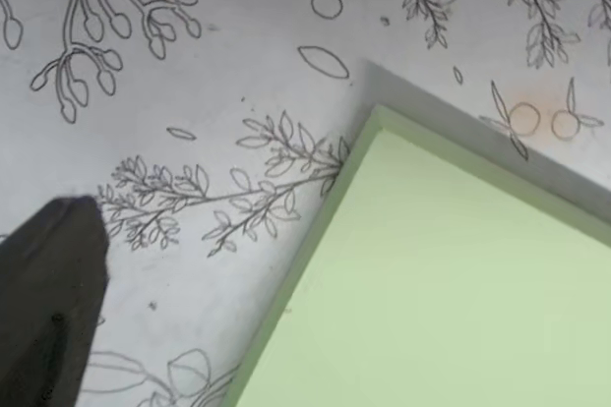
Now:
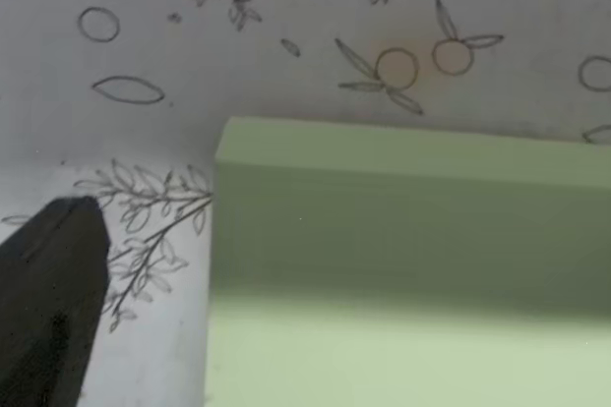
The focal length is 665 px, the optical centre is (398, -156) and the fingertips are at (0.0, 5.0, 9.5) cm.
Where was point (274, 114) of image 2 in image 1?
[421, 121]
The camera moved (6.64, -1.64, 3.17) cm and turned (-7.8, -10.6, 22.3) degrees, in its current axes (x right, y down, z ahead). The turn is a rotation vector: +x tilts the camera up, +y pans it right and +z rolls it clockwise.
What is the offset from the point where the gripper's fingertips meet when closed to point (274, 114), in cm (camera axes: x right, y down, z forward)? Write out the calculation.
Same point in image 1: (421, 121)
Lens distortion: small
Corrected for the turn = (421, 121) rotated by (7.8, 10.6, -22.3) degrees = (626, -22)
Shift in x = 626 - 274 = 352 px
Pixels from centre = 626 - 398 = 228 px
Depth = (focal length * move right - pixels from centre * move ahead) / shift = (665 * 6.64 - 228 * 3.17) / 352 = (4415.6 - 722.76) / 352 = 3692.84 / 352 = 10.5 cm
Right of the camera ~ -2.0 cm
Down from the camera ~ 4.0 cm
Offset = (right, down, depth) - fingertips = (-2.0, 4.0, 10.5) - (0.0, 5.0, 9.5) = (-2.0, -1.0, 1.0) cm
Between the fingers? maybe
